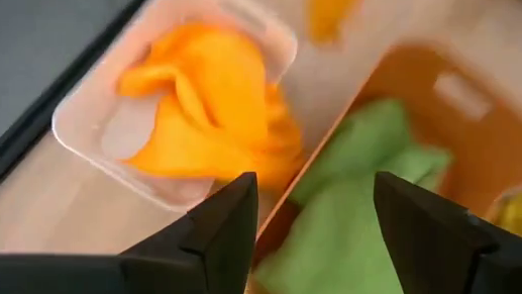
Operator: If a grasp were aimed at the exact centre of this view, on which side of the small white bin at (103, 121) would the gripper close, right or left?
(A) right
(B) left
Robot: (A)
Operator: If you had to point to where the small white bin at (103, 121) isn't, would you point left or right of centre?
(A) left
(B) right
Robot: (B)
